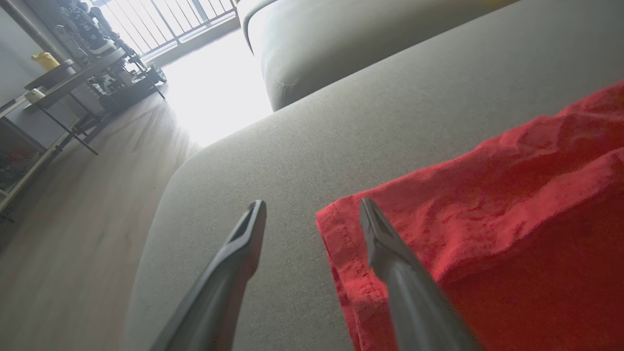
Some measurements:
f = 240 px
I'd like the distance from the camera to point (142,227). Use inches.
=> about 37 inches
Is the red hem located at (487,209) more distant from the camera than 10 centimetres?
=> yes
